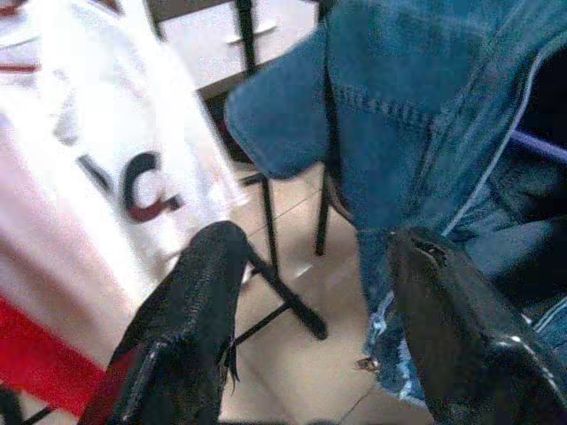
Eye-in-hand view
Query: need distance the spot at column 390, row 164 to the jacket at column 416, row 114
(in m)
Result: 0.046
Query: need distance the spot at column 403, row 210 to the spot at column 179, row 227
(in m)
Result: 0.344
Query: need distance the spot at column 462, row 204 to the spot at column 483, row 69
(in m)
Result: 0.084
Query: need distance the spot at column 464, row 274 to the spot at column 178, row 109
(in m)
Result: 0.394
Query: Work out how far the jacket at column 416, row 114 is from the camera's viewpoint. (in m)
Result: 0.252
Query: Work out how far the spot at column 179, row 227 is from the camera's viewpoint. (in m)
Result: 0.523
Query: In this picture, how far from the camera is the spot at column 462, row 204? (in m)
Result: 0.239
